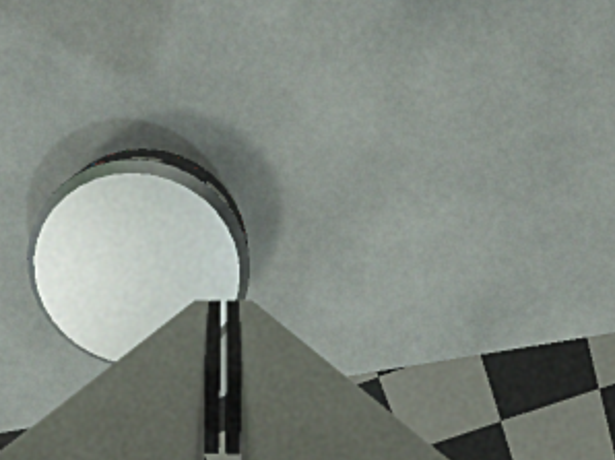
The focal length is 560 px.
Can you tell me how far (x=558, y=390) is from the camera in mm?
284

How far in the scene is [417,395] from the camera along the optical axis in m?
0.274

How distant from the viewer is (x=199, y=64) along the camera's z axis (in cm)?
21.6

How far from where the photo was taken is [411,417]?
0.911 feet

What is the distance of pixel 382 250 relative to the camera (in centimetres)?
25.0

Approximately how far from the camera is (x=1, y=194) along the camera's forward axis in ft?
0.714

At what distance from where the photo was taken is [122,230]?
0.195 m

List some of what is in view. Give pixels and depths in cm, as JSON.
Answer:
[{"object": "can", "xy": [135, 250], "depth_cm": 19.7}]
